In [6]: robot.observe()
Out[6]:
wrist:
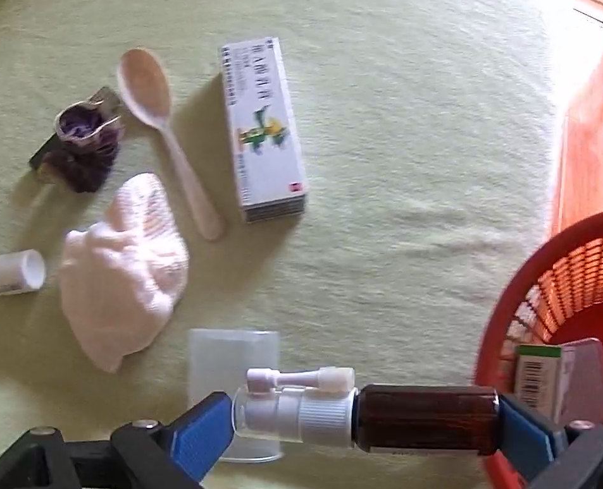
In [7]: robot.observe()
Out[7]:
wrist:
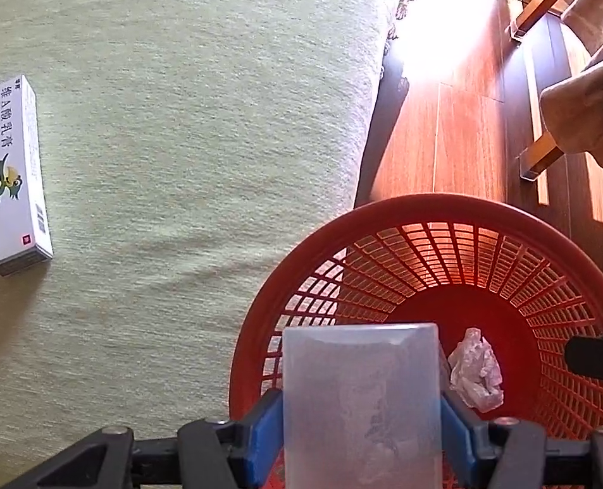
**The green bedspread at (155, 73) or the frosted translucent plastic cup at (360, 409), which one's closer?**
frosted translucent plastic cup

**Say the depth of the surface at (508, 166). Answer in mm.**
834

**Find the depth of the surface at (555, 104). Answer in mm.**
561

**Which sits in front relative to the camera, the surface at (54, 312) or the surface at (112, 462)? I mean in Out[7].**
surface at (112, 462)

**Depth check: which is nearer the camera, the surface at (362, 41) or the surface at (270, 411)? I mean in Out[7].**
surface at (270, 411)

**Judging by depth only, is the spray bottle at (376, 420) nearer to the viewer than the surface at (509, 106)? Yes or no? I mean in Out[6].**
Yes

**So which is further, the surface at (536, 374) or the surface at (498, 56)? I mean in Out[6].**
surface at (498, 56)

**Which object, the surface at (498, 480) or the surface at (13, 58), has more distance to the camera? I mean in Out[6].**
surface at (13, 58)

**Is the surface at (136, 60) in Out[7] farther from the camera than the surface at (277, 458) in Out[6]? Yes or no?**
Yes

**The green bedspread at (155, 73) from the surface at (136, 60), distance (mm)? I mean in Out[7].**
21

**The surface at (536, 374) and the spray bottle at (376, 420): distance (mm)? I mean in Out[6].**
185

